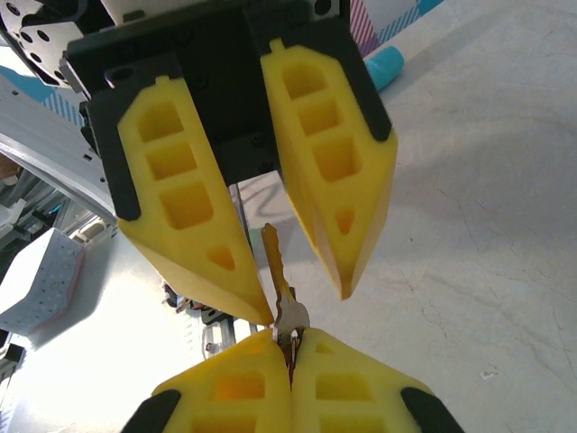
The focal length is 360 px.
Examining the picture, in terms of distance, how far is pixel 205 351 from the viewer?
1.349ft

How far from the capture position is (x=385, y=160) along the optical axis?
0.086 meters

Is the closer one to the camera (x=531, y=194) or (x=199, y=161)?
(x=199, y=161)

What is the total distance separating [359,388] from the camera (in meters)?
0.070

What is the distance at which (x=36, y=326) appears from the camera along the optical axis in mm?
669

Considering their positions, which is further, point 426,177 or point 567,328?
point 426,177

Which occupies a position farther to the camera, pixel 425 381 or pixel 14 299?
pixel 14 299

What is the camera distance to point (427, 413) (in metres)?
0.057

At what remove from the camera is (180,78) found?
94mm

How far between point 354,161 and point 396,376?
50 mm

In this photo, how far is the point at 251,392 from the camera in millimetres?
72

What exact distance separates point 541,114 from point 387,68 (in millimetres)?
212

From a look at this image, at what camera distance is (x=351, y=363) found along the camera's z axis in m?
0.073

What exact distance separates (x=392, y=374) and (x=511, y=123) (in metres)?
0.394

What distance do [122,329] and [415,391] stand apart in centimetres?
55.6

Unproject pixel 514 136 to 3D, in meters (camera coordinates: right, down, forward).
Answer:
(0.235, -0.083, 0.358)

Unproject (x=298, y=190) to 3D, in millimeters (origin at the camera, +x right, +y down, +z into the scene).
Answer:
(4, -8, 107)

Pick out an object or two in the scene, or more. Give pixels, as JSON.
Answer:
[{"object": "key", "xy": [278, 271]}]
